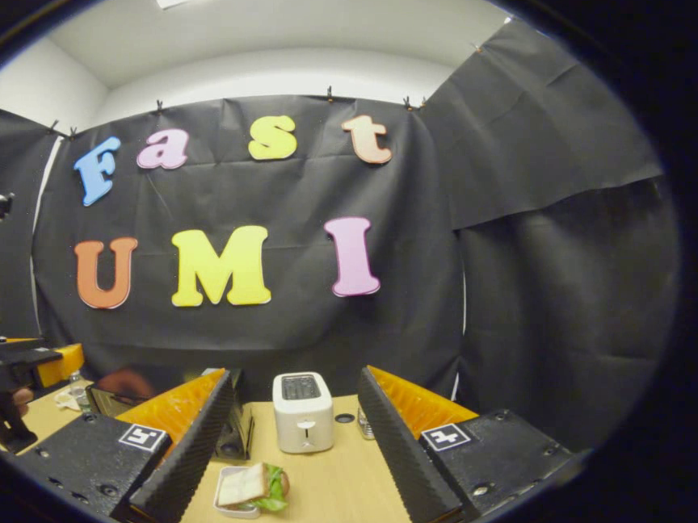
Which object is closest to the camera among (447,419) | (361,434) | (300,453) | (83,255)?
(447,419)

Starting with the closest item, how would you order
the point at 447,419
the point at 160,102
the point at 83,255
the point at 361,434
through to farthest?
the point at 447,419
the point at 361,434
the point at 83,255
the point at 160,102

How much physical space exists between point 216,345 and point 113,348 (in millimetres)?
428

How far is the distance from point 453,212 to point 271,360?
91.4 cm

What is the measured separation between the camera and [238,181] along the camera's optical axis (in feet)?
2.768

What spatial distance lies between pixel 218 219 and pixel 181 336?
1.607 ft

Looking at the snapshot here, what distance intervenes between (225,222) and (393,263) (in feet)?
2.023

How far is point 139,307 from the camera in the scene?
670 mm

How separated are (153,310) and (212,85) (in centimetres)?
125.8

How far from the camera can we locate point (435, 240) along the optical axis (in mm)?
972

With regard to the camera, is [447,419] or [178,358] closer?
[447,419]

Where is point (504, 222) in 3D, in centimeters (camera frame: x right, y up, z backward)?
(51.3, 14.3, -72.0)

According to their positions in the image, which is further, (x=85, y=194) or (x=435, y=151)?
(x=435, y=151)

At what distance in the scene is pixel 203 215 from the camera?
2.614ft

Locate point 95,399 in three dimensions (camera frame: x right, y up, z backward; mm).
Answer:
(-484, -324, -253)

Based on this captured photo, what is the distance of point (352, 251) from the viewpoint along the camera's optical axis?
891mm

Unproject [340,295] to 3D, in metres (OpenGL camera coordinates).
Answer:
(-0.026, -0.129, -0.857)

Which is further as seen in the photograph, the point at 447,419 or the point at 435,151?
the point at 435,151

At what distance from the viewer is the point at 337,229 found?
2.932ft

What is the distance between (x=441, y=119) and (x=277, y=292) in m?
1.076

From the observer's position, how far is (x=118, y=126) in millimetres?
655

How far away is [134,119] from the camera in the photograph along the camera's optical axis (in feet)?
2.277

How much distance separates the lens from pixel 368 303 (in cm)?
88.2
